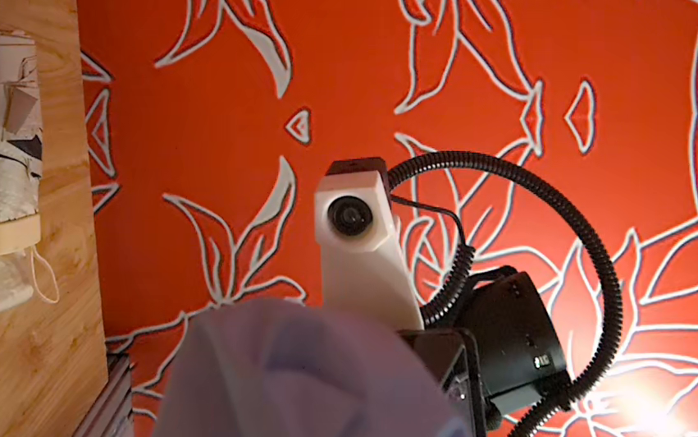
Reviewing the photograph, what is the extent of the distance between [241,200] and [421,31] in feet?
1.037

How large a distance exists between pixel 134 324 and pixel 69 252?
0.703ft

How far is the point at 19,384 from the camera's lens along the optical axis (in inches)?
19.06

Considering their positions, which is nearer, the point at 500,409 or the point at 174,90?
the point at 500,409

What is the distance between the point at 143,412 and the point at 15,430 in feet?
1.052

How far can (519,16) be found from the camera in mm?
709

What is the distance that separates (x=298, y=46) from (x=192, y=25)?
142 mm

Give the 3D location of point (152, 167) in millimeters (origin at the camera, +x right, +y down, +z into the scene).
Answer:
(-267, -66, 723)

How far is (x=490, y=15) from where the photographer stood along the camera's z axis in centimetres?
70.6

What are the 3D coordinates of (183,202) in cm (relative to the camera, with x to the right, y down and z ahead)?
(-22.7, -2.3, 73.6)

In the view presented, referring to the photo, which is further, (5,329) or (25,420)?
(25,420)

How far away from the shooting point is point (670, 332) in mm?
813

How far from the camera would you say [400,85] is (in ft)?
2.360

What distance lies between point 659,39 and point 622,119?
0.339 ft

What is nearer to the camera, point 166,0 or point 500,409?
point 500,409

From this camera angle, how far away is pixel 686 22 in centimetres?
72.3

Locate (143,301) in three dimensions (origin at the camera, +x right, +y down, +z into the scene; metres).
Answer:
(-0.289, 0.105, 0.764)

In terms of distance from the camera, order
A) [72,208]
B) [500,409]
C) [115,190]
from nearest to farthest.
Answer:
[500,409], [72,208], [115,190]

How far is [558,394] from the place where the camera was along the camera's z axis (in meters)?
0.328

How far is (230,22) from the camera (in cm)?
68.7

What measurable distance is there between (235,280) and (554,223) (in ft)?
1.424

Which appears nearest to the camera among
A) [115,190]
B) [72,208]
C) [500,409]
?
[500,409]

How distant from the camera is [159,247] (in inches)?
29.46
